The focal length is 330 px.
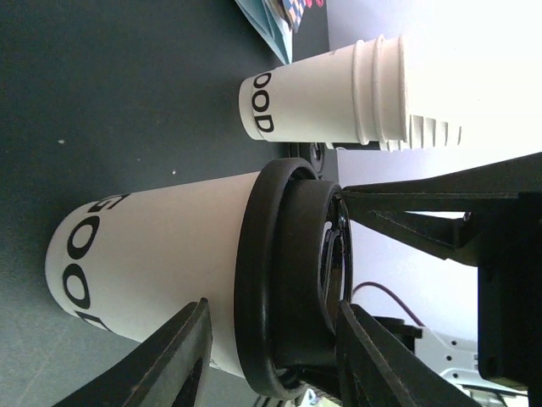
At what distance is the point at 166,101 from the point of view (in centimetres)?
21.9

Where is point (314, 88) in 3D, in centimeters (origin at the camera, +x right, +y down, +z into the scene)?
(3.4, -9.5, 26.9)

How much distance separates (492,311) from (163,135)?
0.666ft

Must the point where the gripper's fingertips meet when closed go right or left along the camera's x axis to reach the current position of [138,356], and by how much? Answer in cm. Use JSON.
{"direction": "left", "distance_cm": 2.6}

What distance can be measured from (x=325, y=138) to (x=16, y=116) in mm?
224

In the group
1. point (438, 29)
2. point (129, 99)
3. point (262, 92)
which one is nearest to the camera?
point (129, 99)

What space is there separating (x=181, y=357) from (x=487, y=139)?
70.1 cm

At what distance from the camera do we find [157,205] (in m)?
0.122

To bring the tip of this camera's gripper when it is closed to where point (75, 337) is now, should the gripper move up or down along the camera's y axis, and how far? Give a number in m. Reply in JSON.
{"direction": "down", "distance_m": 0.030}

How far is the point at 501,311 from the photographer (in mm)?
135

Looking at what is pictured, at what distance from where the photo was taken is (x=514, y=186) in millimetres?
117

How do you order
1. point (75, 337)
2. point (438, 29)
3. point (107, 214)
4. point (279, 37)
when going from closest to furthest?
point (107, 214)
point (75, 337)
point (279, 37)
point (438, 29)

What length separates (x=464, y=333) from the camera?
0.708m

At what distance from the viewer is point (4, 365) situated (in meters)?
0.131

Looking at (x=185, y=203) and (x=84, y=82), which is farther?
(x=84, y=82)

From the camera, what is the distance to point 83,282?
0.415ft

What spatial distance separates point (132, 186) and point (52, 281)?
0.223ft

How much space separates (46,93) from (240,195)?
0.366 ft

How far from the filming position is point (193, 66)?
0.245m

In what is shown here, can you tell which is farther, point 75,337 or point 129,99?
point 129,99

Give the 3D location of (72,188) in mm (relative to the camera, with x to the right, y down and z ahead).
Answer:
(-96, -8, 158)

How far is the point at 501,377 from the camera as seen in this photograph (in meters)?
0.126

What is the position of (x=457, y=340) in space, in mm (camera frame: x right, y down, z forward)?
(224, 163, 398)

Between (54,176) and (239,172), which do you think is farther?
(239,172)

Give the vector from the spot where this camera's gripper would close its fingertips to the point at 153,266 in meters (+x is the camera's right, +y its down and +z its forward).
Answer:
(-0.039, -0.013, 0.011)

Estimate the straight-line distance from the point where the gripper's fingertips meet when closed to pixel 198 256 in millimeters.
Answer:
29

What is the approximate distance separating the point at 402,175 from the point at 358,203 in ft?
1.918
